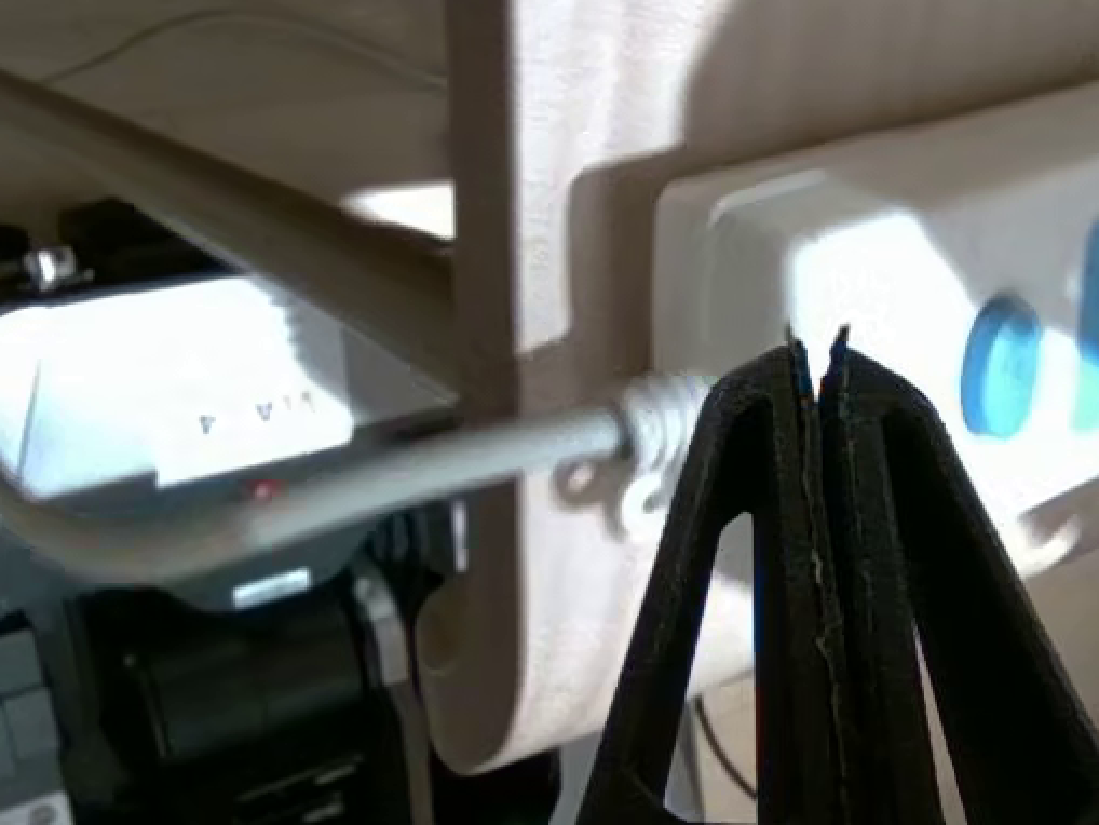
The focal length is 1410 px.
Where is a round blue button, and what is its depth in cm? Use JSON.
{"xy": [998, 376], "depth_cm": 17.7}
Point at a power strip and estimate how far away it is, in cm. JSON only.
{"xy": [1084, 251], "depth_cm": 18.5}
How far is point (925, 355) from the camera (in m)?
0.172
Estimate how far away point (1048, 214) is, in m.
0.179
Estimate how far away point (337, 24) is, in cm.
92.0
